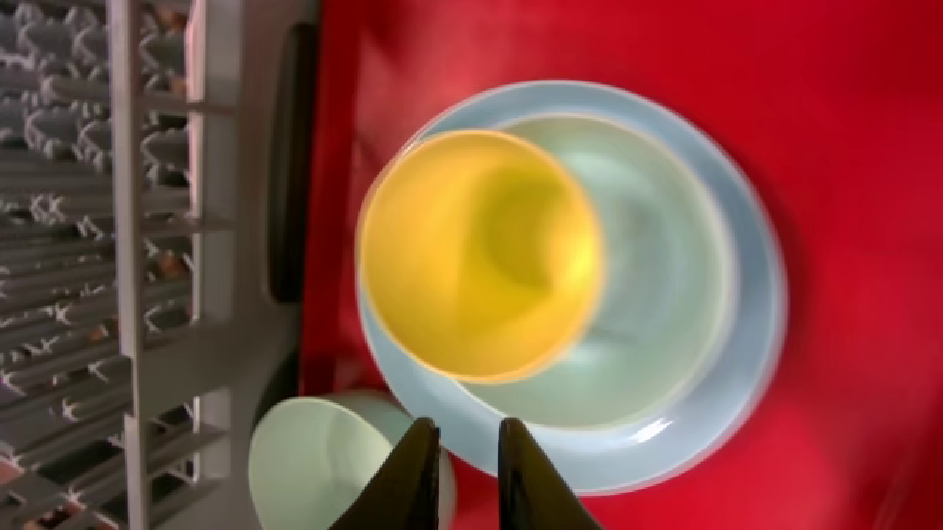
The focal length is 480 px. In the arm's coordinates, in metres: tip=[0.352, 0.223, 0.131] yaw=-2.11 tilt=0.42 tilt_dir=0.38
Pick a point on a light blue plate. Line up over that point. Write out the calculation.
Light blue plate: at (613, 458)
Where the gripper would land: (559, 303)
Gap right in the image ≈ 0.025 m
Gap up in the image ≈ -0.078 m
Image right, in the arm's axes = (cos(yaw), sin(yaw)) = (cos(-2.11), sin(-2.11)) = (-0.513, -0.858)
Image up, in the arm's axes = (-sin(yaw), cos(yaw)) = (0.858, -0.513)
Move = gap right * image right + gap up * image up = 0.025 * (-0.513, -0.858) + (-0.078) * (0.858, -0.513) = (-0.080, 0.019) m
Target = tip + move = (0.352, 0.223) + (-0.080, 0.019) = (0.272, 0.242) m
Length of the move = sqrt((-0.080)^2 + 0.019^2) = 0.082 m
Lined up before moving (within 0.02 m)? 0.082 >= 0.02, so no
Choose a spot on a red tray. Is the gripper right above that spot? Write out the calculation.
Red tray: at (803, 78)
Where the gripper would land: (559, 303)
Gap right in the image ≈ 0.084 m
Gap up in the image ≈ 0.089 m
Image right, in the arm's axes = (cos(yaw), sin(yaw)) = (cos(-2.11), sin(-2.11)) = (-0.513, -0.858)
Image up, in the arm's axes = (-sin(yaw), cos(yaw)) = (0.858, -0.513)
Move = gap right * image right + gap up * image up = 0.084 * (-0.513, -0.858) + 0.089 * (0.858, -0.513) = (0.033, -0.118) m
Target = tip + move = (0.352, 0.223) + (0.033, -0.118) = (0.385, 0.105) m
Length of the move = sqrt(0.033^2 + (-0.118)^2) = 0.123 m
Lined up (within 0.02 m)? 0.123 >= 0.02, so no
